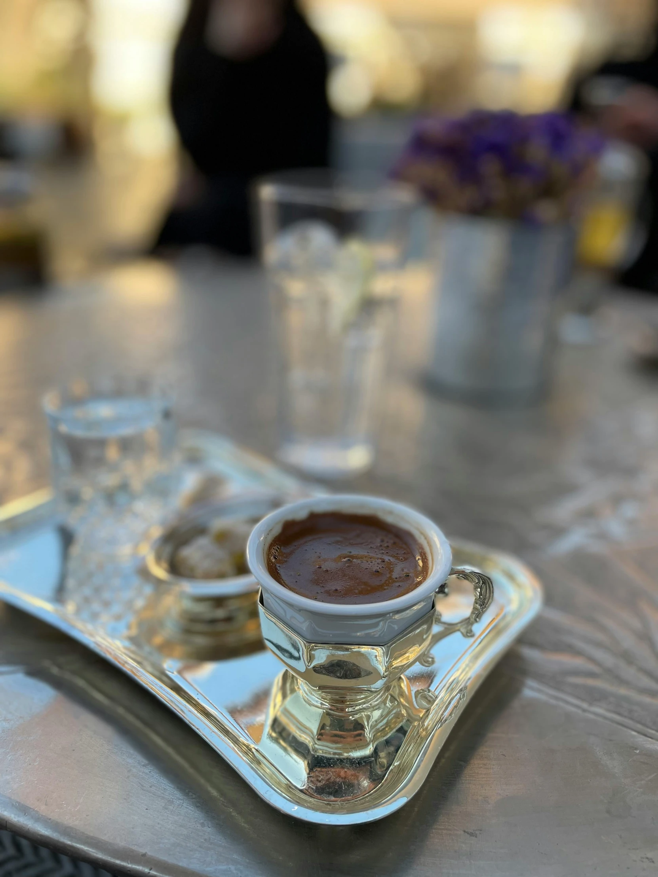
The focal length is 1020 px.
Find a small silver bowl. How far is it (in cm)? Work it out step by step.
Pixel: (209, 595)
Endpoints: (200, 644), (219, 502)
Size in pixels = sqrt((219 - 200)^2 + (644 - 502)^2) = 143 px
True size: about 5.4 cm
Distance = focal length * true size / size in pixels = 1020 * 5.4 / 143 = 38.5 cm
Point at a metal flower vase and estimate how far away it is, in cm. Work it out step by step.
Pixel: (497, 308)
Endpoints: (482, 403), (509, 220)
Size in pixels = sqrt((509 - 482)^2 + (403 - 220)^2) = 185 px
True size: about 10.6 cm
Distance = focal length * true size / size in pixels = 1020 * 10.6 / 185 = 58.4 cm
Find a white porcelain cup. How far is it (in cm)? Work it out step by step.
Pixel: (350, 615)
Endpoints: (253, 574), (448, 574)
Size in pixels = 448 - 253 = 195 px
True size: about 6.1 cm
Distance = focal length * true size / size in pixels = 1020 * 6.1 / 195 = 31.9 cm
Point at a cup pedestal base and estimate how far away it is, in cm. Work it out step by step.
Pixel: (336, 735)
Endpoints: (261, 742), (413, 728)
Size in pixels = sqrt((413 - 261)^2 + (742 - 728)^2) = 153 px
True size: about 5.0 cm
Distance = focal length * true size / size in pixels = 1020 * 5.0 / 153 = 33.3 cm
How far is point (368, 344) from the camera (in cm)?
53.0
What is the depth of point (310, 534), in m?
0.354
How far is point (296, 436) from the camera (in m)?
0.547
